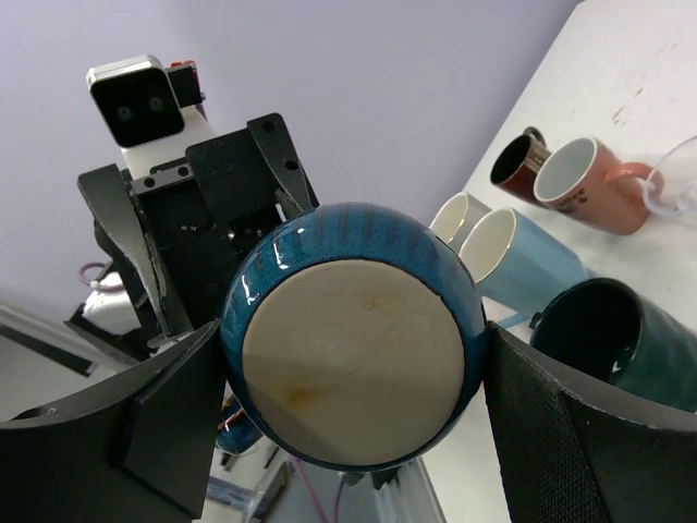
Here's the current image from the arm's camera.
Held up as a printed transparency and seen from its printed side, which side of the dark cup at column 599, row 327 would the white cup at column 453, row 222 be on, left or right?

left

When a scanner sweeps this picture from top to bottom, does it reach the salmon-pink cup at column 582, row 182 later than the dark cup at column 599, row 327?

no

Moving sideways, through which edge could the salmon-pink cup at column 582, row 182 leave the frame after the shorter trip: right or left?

right

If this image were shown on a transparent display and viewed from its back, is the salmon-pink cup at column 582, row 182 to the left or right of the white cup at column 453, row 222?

left

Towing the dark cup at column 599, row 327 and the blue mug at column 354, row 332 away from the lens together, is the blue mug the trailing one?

yes

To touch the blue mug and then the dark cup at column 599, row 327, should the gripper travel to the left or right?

right

